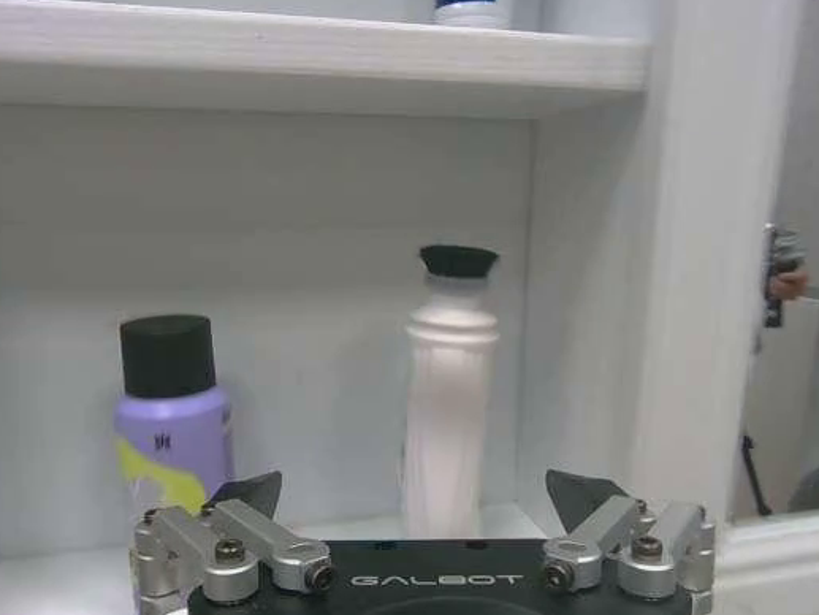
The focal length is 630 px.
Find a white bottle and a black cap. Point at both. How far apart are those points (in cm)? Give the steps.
White bottle: pixel (453, 335), depth ≈ 24.6 cm
Black cap: pixel (165, 349), depth ≈ 23.2 cm
Gap in the image plane ≈ 10.8 cm
Depth gap = 24.6 - 23.2 = 1.4 cm
Straight-line distance = √(gap in the image plane² + depth gap²) = √(10.8² + 1.4²) = 10.9 cm
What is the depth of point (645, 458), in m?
0.230
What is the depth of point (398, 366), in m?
0.324
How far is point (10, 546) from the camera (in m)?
0.294
